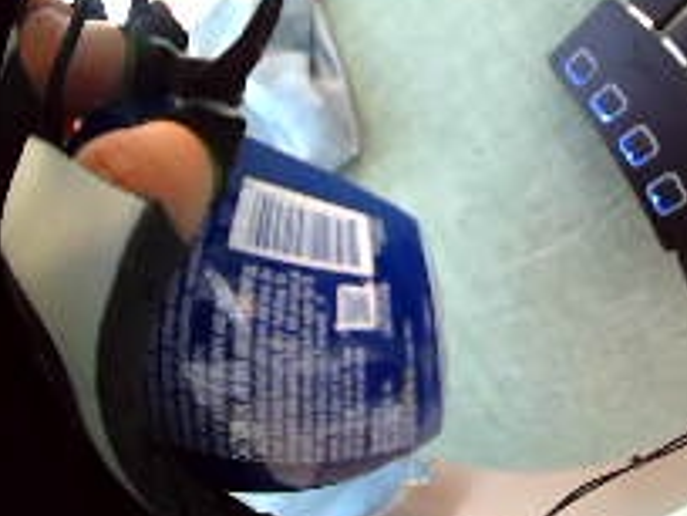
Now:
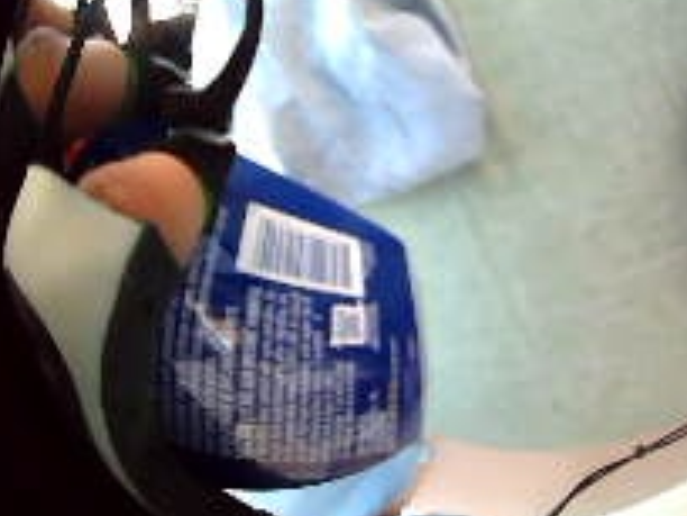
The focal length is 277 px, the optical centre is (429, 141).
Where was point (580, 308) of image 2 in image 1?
[475, 305]
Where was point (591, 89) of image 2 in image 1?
[440, 79]
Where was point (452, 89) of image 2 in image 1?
[304, 104]
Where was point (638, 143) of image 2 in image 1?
[494, 120]
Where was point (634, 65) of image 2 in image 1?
[482, 44]
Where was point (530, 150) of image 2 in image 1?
[395, 146]
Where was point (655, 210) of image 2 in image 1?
[530, 190]
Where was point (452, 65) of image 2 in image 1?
[307, 85]
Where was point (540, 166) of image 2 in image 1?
[405, 160]
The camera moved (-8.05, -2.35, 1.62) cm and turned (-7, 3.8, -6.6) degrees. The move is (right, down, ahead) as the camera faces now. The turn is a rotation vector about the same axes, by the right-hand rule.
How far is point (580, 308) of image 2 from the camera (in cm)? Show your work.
Same point in image 1: (475, 305)
Lens distortion: too large to triangulate
Estimated depth ≈ 12.4 cm
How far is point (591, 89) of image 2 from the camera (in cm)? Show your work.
Same point in image 1: (440, 79)
Lens distortion: too large to triangulate
Estimated depth ≈ 12.3 cm
